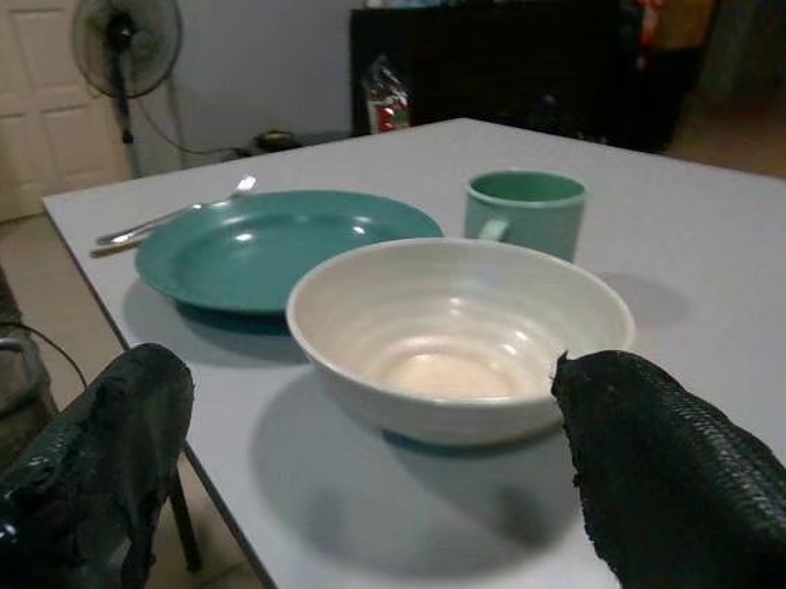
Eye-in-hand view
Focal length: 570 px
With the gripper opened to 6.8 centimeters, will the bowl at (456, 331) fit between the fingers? no
